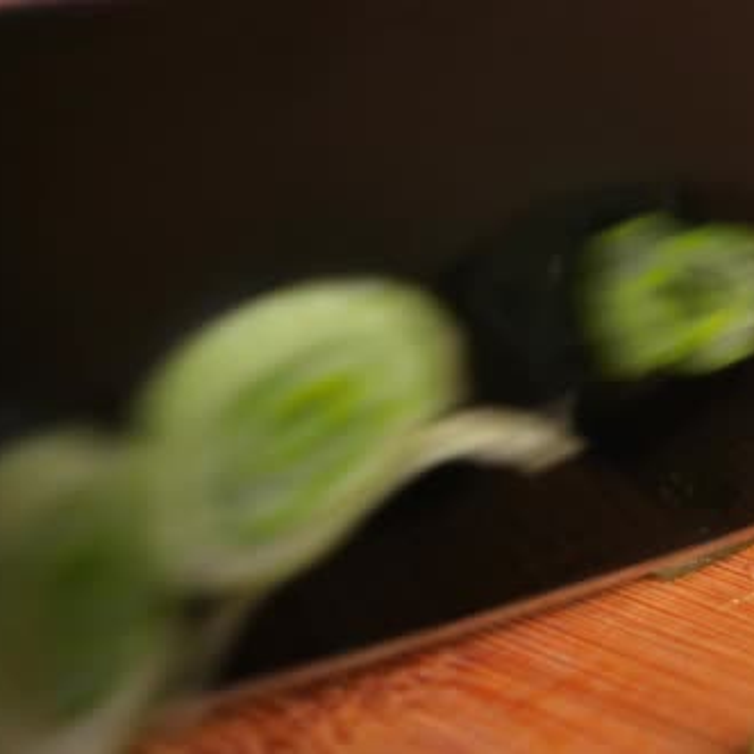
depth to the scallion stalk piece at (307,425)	14.2 centimeters.
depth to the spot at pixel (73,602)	13.7 centimeters.
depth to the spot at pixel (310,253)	13.9 centimeters.
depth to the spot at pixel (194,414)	13.8 centimeters.
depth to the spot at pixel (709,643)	16.0 centimeters.
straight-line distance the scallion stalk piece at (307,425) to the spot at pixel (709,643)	3.1 centimeters.
